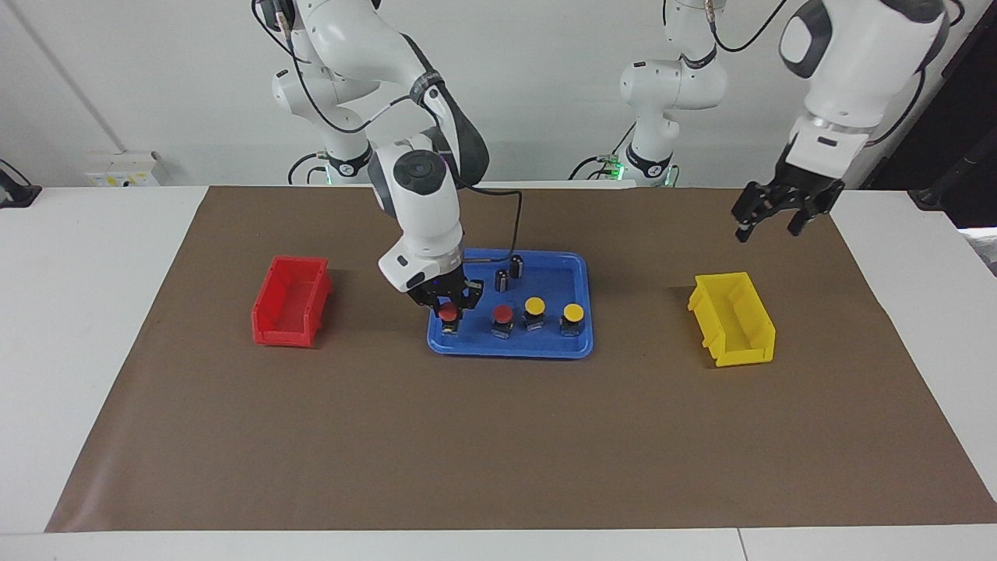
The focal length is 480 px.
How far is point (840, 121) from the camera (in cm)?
56.8
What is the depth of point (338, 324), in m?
1.001
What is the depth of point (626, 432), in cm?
88.2
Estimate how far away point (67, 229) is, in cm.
113.0
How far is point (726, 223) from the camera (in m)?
1.184
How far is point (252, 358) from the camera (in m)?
0.952
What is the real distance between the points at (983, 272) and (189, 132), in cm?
246.6
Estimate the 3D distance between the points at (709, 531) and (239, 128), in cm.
192.4
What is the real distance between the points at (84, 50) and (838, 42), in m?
2.032
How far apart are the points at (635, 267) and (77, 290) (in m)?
1.228
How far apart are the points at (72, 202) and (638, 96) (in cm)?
140.3
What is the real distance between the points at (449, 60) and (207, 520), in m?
1.438
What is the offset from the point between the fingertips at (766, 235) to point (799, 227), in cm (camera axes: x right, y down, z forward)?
4.5, -1.1, -1.3
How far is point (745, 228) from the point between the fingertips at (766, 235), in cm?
6.2
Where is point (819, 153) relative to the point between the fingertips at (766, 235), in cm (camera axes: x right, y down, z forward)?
-4.0, -8.0, -18.6
